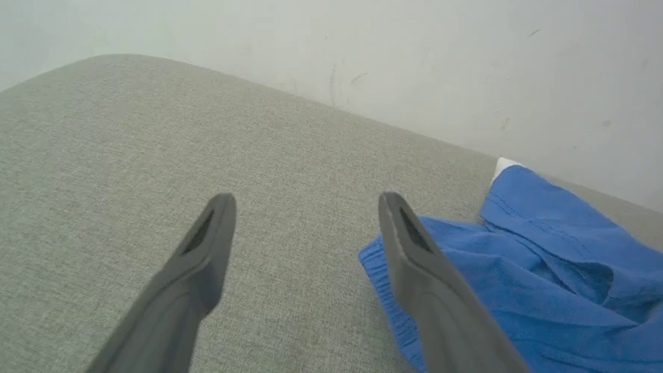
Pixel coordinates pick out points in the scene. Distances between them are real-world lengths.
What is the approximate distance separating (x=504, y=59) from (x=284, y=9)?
1.011ft

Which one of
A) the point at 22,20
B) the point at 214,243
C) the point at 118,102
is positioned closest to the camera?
the point at 214,243

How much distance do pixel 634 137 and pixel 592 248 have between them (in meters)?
0.431

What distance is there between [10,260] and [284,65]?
437 millimetres

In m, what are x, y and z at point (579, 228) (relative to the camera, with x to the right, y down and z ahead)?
(0.144, 0.024, 0.219)

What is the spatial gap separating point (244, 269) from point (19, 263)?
0.115 m

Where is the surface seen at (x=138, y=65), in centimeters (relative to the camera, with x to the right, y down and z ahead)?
(-22.2, -13.7, 40.3)

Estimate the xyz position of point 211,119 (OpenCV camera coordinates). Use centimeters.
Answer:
(-10.8, -5.9, 32.3)

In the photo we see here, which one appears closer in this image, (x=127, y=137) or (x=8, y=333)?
(x=8, y=333)

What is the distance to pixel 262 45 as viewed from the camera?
21.17 inches

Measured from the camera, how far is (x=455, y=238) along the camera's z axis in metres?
0.215

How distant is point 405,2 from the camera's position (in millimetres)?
462

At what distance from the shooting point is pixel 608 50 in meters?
0.449

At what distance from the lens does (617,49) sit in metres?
0.446

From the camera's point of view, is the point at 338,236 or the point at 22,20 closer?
the point at 338,236

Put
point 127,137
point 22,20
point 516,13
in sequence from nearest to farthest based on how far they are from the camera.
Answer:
point 127,137
point 516,13
point 22,20

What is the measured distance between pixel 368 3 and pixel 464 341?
1.604 feet

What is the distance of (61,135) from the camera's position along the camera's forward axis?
26.7 cm

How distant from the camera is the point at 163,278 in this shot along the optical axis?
7.6cm

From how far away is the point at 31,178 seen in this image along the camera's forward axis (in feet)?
0.748

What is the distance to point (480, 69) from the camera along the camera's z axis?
0.494 m

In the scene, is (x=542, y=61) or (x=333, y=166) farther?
(x=542, y=61)

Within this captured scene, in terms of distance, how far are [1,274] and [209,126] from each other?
0.570ft
